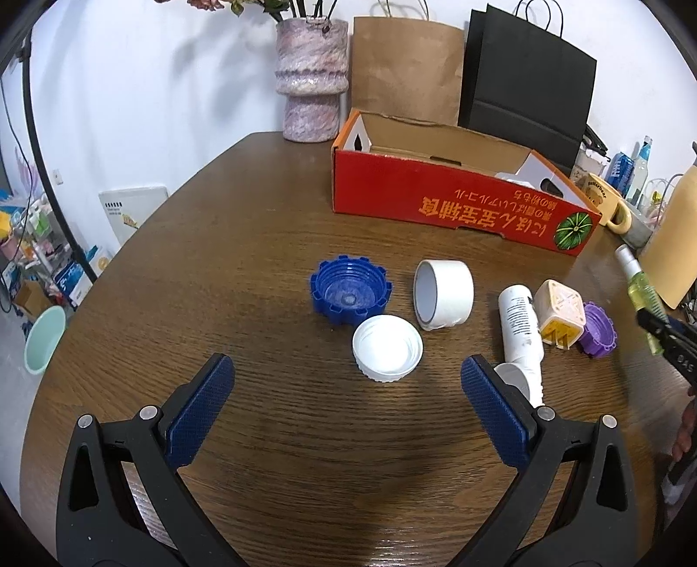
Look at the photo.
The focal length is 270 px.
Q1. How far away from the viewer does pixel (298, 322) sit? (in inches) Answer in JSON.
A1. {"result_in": 6.9}

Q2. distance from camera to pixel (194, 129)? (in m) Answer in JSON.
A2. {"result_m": 0.520}

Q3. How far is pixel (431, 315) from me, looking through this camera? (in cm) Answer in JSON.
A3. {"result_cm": 16.2}

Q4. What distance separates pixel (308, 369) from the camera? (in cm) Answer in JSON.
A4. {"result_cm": 15.2}

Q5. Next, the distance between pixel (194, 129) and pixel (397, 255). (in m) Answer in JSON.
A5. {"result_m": 0.622}

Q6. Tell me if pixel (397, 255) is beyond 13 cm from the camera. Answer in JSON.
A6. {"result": true}

